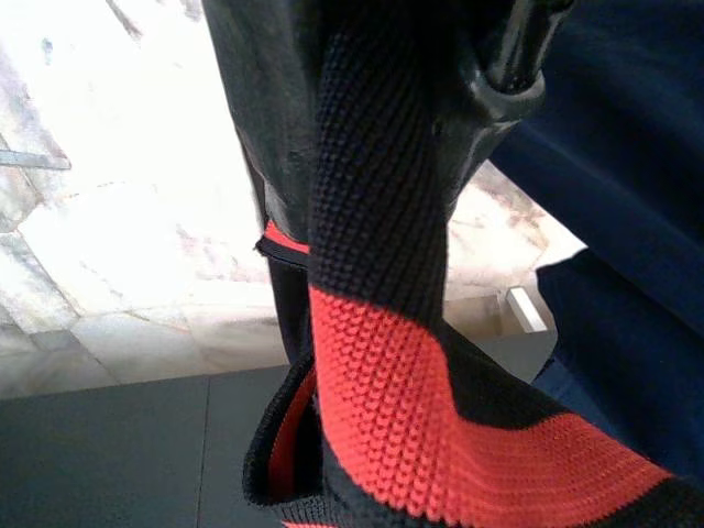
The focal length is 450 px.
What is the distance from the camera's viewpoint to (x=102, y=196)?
3.212ft

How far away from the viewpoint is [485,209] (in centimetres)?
102.2

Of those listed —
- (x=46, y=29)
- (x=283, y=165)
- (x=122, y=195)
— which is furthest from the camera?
(x=122, y=195)

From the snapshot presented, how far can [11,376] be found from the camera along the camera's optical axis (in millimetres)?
916

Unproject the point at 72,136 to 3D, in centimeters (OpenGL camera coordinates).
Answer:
(-53.9, 23.4, -85.2)

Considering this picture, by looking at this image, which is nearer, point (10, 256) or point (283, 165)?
point (283, 165)

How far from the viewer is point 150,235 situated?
1081 millimetres

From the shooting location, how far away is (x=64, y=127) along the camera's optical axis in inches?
32.89

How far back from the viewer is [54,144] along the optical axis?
86.5cm

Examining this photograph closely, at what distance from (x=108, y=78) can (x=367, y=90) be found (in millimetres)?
883

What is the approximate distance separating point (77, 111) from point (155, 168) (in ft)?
0.545

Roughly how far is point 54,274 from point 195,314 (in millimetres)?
401

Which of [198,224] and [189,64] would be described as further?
[198,224]

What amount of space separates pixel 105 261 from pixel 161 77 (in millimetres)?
530

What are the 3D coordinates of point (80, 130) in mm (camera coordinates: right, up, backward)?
(-516, 244, -842)

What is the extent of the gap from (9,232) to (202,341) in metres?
0.616

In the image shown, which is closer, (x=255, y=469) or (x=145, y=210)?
(x=255, y=469)

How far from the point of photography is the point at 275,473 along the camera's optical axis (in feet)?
0.251

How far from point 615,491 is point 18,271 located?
134.5 centimetres

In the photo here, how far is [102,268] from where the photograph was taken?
3.506ft

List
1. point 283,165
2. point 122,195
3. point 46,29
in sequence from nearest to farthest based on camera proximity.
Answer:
point 283,165 < point 46,29 < point 122,195

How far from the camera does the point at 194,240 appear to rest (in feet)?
3.590

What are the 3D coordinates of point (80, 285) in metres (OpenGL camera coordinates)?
(-0.637, -0.062, -1.040)
